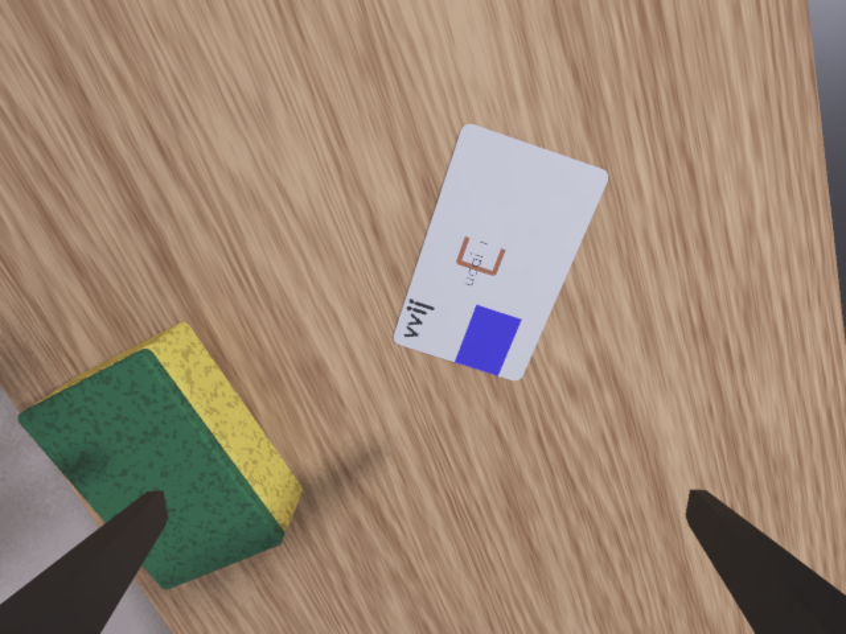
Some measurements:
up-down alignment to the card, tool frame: 0.035 metres up
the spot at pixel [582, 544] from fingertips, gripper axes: 0.071 metres to the right, 0.100 metres down and 0.100 metres forward
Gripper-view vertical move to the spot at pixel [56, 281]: up
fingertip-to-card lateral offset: 0.027 metres to the right
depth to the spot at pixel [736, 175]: 0.178 metres
